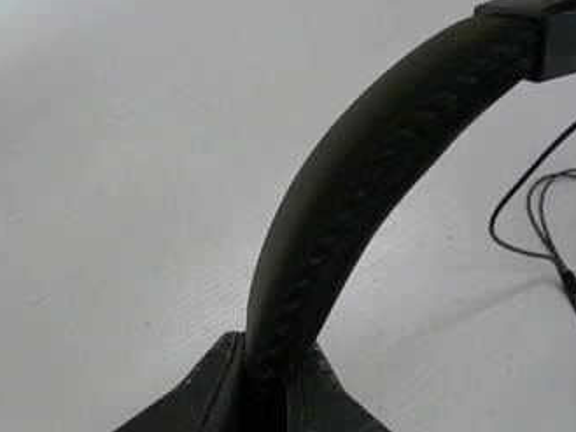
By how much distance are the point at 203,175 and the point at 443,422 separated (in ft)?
0.86

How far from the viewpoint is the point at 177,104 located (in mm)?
567

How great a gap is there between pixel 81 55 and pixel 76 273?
0.615 feet

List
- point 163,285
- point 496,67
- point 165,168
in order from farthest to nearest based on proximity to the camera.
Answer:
point 165,168
point 163,285
point 496,67

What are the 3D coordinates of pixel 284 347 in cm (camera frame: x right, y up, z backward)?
(-0.1, -2.2, -11.3)

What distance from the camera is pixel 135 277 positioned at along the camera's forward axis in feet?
1.66

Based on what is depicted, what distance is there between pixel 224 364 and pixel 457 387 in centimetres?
42.0

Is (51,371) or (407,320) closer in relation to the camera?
(51,371)

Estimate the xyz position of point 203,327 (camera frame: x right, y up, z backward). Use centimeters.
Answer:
(-6.1, -8.2, -49.7)

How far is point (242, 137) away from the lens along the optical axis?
1.841 ft

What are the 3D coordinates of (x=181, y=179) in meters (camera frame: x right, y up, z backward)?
(-0.083, 0.028, -0.541)

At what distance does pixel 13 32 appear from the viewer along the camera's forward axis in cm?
57.5

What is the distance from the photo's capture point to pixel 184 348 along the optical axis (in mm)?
489

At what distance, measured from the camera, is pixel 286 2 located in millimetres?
618

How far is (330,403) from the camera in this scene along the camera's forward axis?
0.325 ft

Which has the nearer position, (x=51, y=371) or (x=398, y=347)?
(x=51, y=371)

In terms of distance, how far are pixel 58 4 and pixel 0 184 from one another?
6.65 inches

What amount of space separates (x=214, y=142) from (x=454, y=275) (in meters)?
0.22

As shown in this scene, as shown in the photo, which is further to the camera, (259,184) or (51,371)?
(259,184)

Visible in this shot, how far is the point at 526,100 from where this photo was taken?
60.9 centimetres

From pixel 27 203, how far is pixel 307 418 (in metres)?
0.47

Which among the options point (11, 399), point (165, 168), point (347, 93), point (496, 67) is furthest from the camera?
point (347, 93)

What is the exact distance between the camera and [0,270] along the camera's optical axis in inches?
19.55
